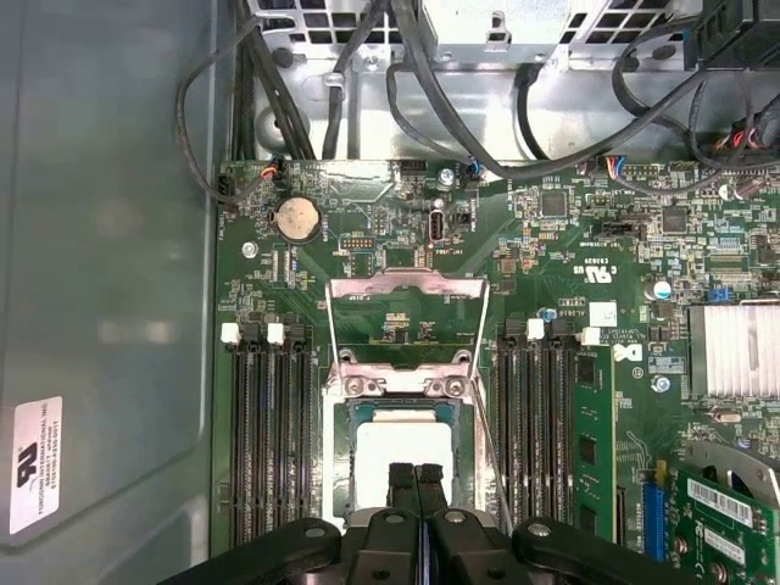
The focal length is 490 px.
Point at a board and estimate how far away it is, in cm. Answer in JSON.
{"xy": [573, 250], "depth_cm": 23.1}
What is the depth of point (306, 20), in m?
0.225
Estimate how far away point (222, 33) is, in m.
0.235
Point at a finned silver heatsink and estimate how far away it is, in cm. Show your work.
Pixel: (735, 340)
Endpoints: (734, 306), (734, 396)
Apparent span = 396 - 306 = 90 px
Physical span ~ 4.1 cm
Depth = focal length * physical span / apparent span = 490 * 4.1 / 90 = 22.3 cm
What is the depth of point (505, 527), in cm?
22.0
